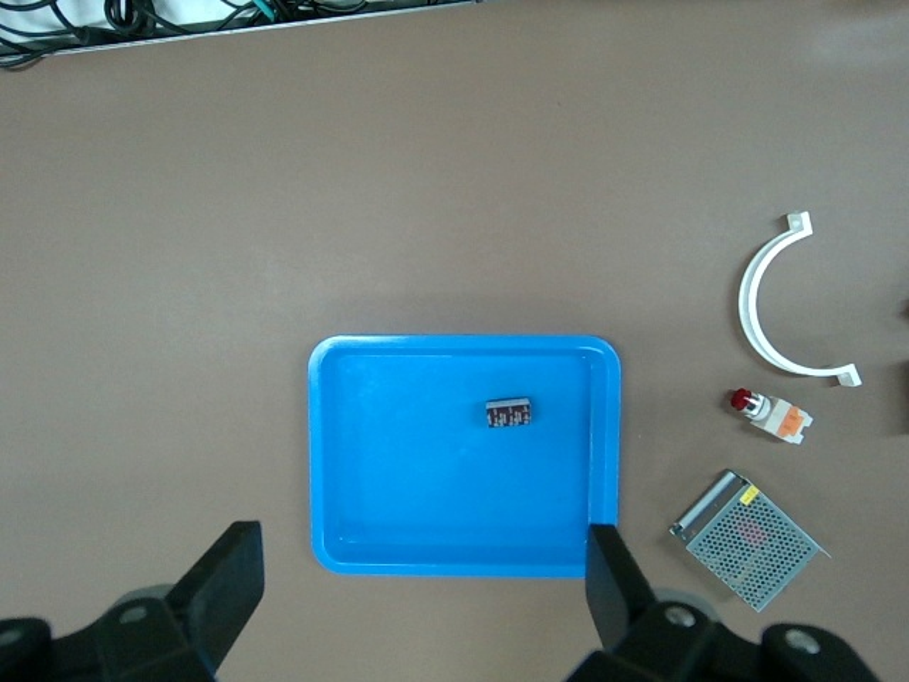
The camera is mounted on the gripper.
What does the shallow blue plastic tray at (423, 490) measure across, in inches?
13.1 inches, roughly.
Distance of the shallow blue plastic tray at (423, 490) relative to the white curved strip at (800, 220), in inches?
Somewhere around 19.8 inches.
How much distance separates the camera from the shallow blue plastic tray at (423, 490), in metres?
I'd estimate 0.625 metres.
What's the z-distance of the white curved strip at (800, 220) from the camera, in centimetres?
Roughly 58.1 centimetres from the viewpoint.
